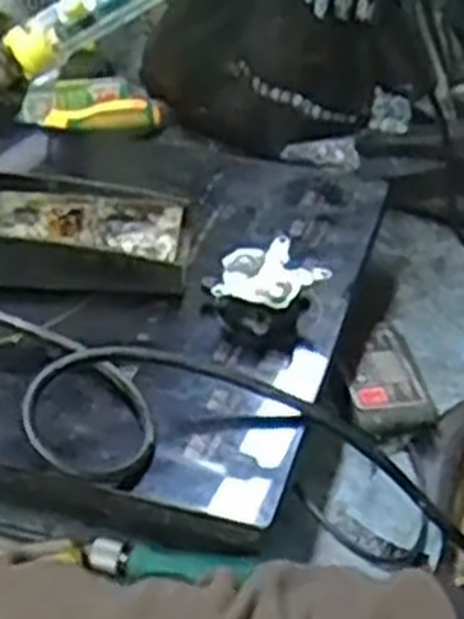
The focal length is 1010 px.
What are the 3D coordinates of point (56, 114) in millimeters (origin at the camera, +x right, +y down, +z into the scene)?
(-139, -154, 814)

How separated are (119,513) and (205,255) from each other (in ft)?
0.587

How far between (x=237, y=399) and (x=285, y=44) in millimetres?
332

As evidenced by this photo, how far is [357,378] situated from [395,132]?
0.767 feet

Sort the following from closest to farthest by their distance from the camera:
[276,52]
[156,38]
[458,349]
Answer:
[458,349] < [276,52] < [156,38]

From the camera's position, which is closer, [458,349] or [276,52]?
[458,349]

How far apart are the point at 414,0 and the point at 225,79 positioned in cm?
15.3

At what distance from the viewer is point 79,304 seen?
55.4 cm

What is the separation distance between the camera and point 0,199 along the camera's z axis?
59.8 cm

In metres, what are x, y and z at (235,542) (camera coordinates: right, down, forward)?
(0.002, 0.103, 0.445)

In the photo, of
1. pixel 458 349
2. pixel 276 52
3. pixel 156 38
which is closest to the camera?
pixel 458 349

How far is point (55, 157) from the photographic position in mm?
899

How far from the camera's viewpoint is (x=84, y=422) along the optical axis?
19.11 inches

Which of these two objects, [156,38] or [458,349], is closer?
[458,349]

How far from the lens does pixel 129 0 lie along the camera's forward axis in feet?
1.631

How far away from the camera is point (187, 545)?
46.2 cm

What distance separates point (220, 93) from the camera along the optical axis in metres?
0.787

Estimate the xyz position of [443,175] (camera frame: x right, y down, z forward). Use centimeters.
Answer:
(14.5, -9.1, 70.0)

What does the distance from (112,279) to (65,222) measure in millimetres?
69

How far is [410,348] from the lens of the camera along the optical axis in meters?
0.605

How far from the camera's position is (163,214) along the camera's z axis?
1.952 ft

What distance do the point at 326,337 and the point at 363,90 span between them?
243 millimetres
